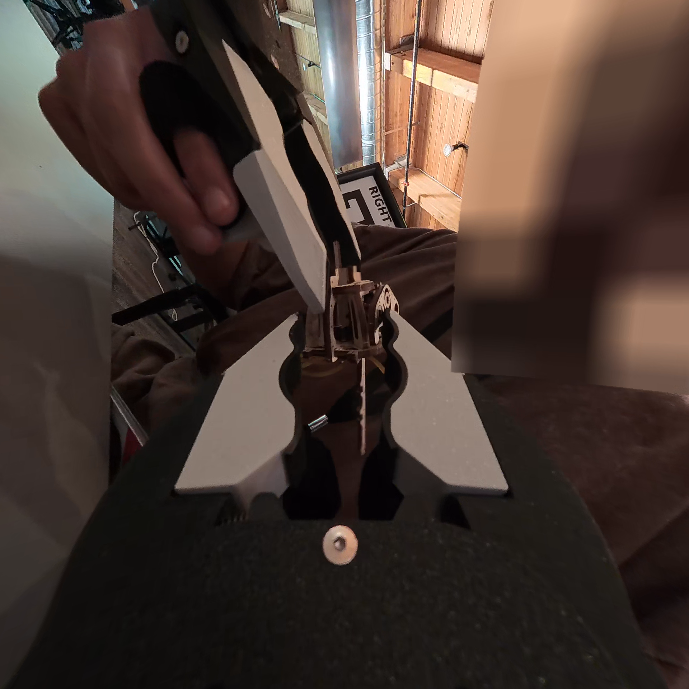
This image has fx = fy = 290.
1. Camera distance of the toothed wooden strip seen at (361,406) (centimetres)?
16.0
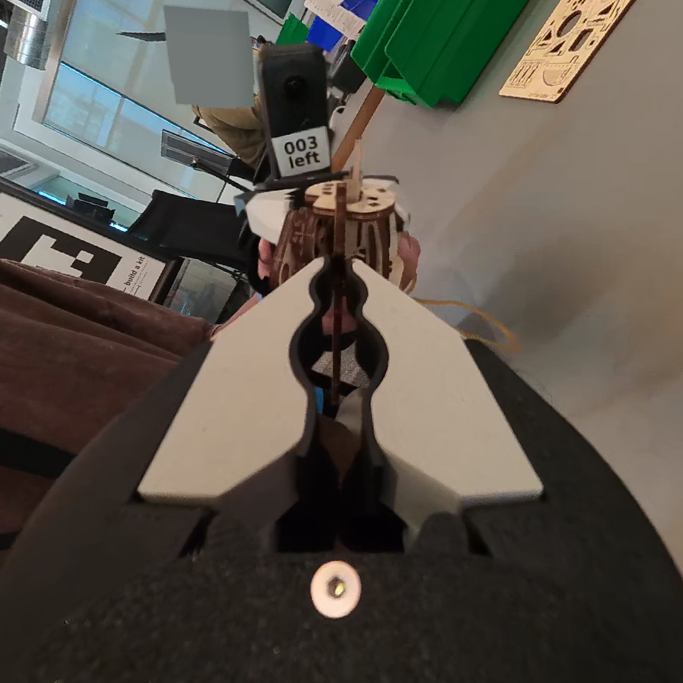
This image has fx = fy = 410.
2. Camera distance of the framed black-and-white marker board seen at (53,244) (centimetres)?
64.6
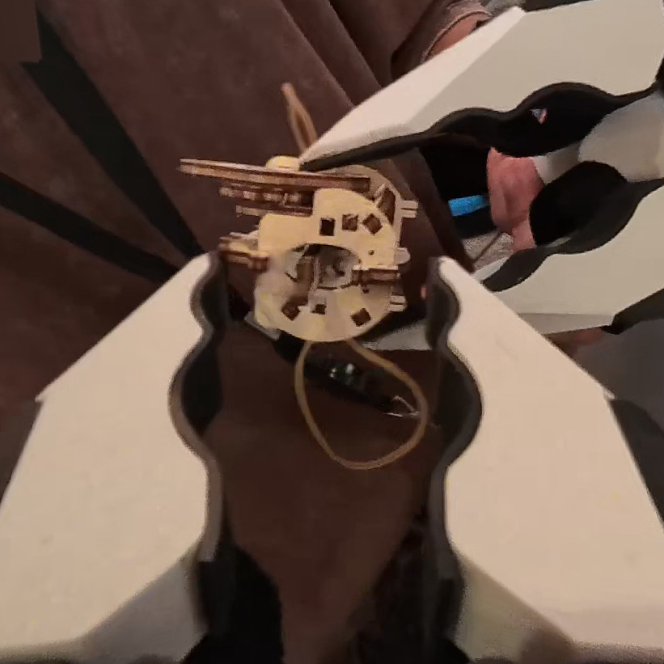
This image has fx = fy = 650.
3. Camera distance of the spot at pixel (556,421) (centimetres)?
8.9
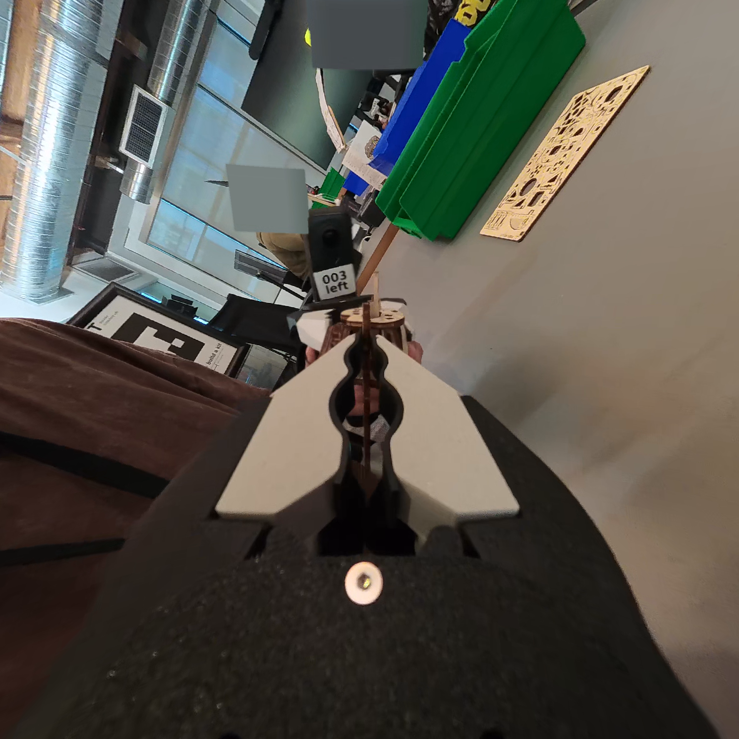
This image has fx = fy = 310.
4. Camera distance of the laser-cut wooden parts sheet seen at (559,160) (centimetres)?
32.0
